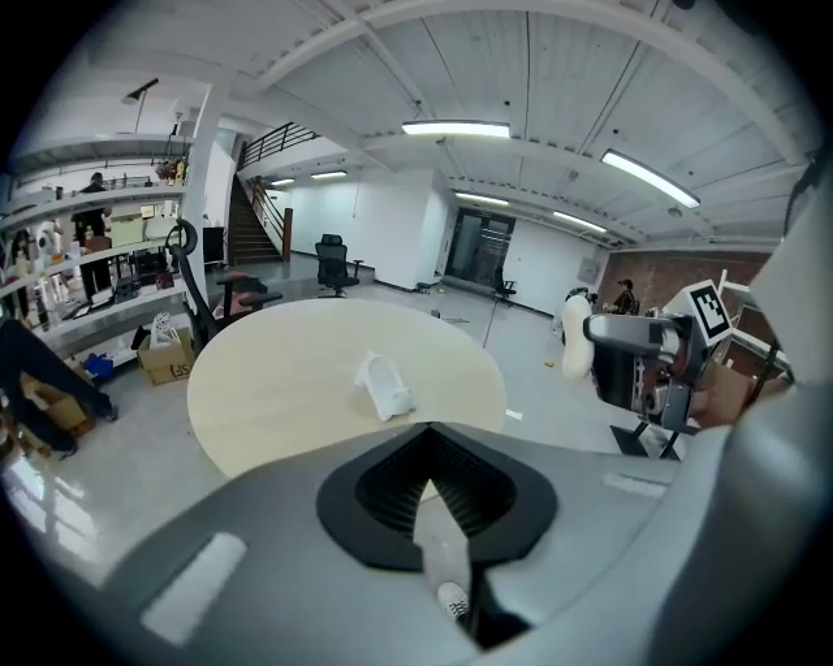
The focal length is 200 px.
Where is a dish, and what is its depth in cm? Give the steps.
Pixel: (385, 388)
Endpoints: (370, 393), (400, 375)
Size in pixels = √((400 - 370)² + (393 - 375)²) = 35 px
Actual size ≈ 7.6 cm
Distance = focal length · actual size / size in pixels = 200 · 7.6 / 35 = 43.4 cm
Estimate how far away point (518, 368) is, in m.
2.233
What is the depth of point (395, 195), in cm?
397.8
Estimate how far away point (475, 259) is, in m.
5.452
